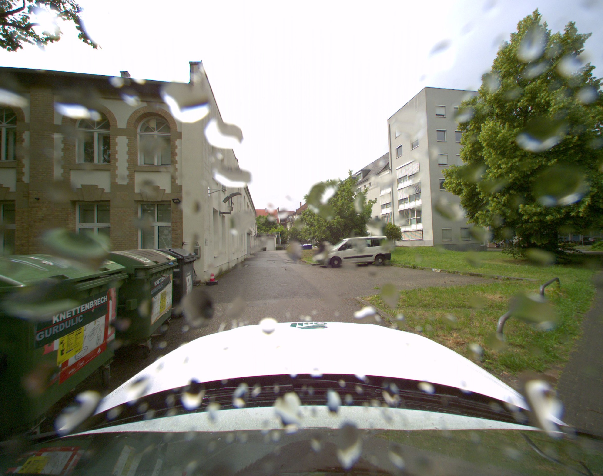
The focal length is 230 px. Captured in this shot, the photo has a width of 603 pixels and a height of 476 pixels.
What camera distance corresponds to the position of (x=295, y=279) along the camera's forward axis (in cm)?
901

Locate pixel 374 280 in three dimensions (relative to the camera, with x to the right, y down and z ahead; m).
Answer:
(2.51, 1.58, 8.28)

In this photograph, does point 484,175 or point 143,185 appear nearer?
point 143,185

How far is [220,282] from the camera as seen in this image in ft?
28.7

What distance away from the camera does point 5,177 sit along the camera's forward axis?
26.2 feet

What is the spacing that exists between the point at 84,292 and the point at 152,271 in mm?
928

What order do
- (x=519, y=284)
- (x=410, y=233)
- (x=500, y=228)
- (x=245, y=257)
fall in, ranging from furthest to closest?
(x=410, y=233) > (x=245, y=257) > (x=500, y=228) > (x=519, y=284)

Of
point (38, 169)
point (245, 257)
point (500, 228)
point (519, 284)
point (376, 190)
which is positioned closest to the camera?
point (519, 284)

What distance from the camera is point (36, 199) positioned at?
8039mm

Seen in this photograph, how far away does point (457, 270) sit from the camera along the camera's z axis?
9502 millimetres

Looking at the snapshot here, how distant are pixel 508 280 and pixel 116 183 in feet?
44.4

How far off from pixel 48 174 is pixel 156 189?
3530 millimetres

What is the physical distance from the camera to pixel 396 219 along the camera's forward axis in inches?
1325

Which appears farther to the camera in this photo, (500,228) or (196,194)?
(500,228)

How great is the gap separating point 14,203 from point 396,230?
99.7ft

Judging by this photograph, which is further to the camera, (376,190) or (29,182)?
(376,190)

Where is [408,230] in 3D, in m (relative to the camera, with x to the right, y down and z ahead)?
(14.26, -0.83, 31.17)

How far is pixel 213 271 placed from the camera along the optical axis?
1028 cm

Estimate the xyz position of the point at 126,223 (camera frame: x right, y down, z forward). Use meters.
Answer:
(-6.80, -0.49, 8.55)

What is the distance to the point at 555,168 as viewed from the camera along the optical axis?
35.3ft

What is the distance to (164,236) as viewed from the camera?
31.0 feet

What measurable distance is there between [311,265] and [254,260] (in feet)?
29.7

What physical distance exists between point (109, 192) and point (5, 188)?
319 cm
